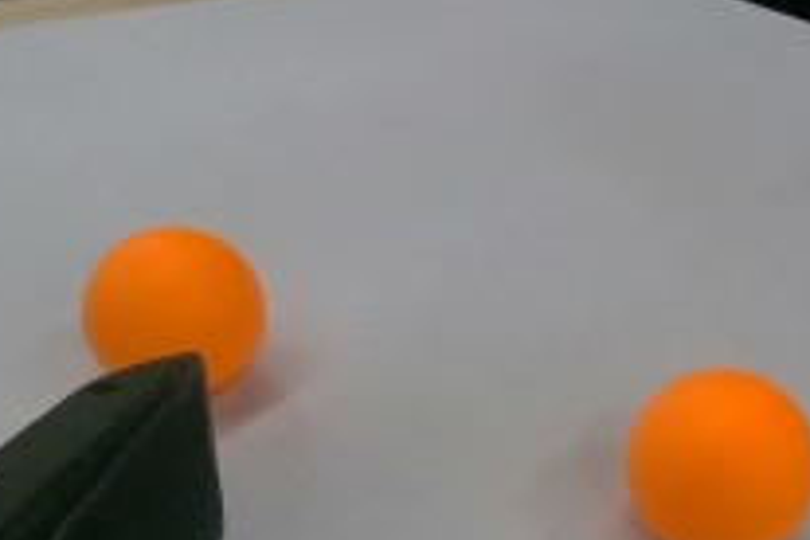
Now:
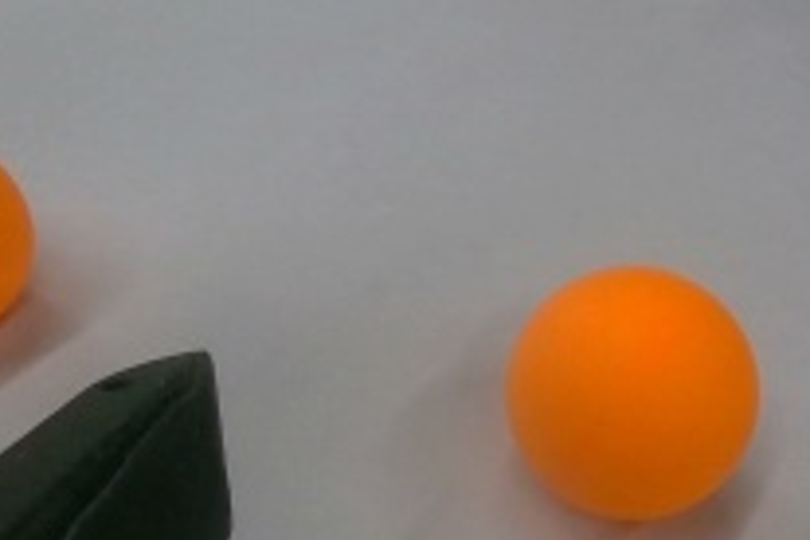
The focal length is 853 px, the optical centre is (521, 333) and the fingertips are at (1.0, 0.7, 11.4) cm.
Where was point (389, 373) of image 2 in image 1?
[524, 447]
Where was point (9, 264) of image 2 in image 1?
[246, 341]
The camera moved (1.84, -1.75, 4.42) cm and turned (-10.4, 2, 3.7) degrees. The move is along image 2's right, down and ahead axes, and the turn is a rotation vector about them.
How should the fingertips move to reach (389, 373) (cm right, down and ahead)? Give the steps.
Match in image 1: (524, 447)
Lens distortion: small
Without the rotation = (524, 447) rotated by (10.4, -2, -3.7) degrees = (497, 292)
Disparity in x = 497 - 389 = 108 px
Pixels from centre = 497 - 521 = -24 px
Depth = (focal length × move right - pixels from centre × move ahead) / disparity = (853 × 1.84 - (-24) × 4.42) / 108 = (1569.52 - (-106.08)) / 108 = 1675.6 / 108 = 15.5 cm
Right of the camera = (x - centre x) × depth / focal length = (389 - 521) × 15.5 / 853 = -2.4 cm
Down from the camera = (y - centre y) × depth / focal length = (373 - 333) × 15.5 / 853 = 0.7 cm
Offset = (right, down, depth) - fingertips = (-2.4, 0.7, 15.5) - (1.0, 0.7, 11.4) = (-3.4, 0.0, 4.1) cm
Between the fingers? no
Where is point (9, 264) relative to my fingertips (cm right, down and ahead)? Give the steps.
Match in image 1: (246, 341)
Lens distortion: small
Without the rotation = (246, 341) rotated by (10.4, -2, -3.7) degrees = (205, 203)
Disparity in x = 205 - 9 = 196 px
Pixels from centre = 205 - 521 = -316 px
Depth = (focal length × move right - pixels from centre × move ahead) / disparity = (853 × 1.84 - (-316) × 4.42) / 196 = (1569.52 - (-1396.72)) / 196 = 2966.24 / 196 = 15.1 cm
Right of the camera = (x - centre x) × depth / focal length = (9 - 521) × 15.1 / 853 = -9.1 cm
Down from the camera = (y - centre y) × depth / focal length = (264 - 333) × 15.1 / 853 = -1.2 cm
Offset = (right, down, depth) - fingertips = (-9.1, -1.2, 15.1) - (1.0, 0.7, 11.4) = (-10.1, -1.9, 3.7) cm
Between the fingers? no
